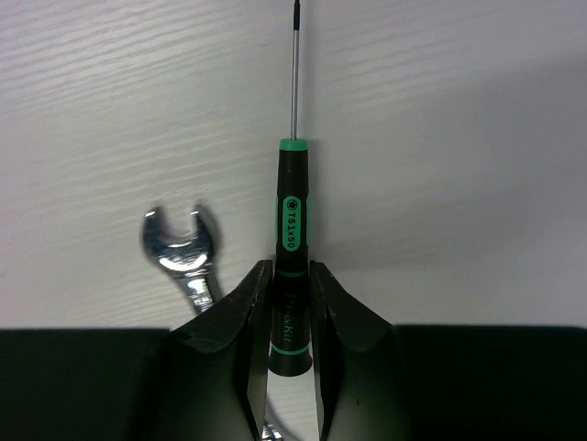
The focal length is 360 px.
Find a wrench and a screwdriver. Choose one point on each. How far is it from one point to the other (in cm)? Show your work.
Wrench: pixel (184, 257), depth ≈ 15.2 cm
Screwdriver: pixel (290, 360), depth ≈ 14.2 cm
Offset in the image plane ≈ 5.9 cm
Depth offset = 15.2 − 14.2 = 1.0 cm
Distance = √(offset in the image plane² + depth offset²) = √(5.9² + 1.0²) = 6.0 cm
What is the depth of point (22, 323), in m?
0.17
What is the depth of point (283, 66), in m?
0.13
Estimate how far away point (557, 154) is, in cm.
13.4
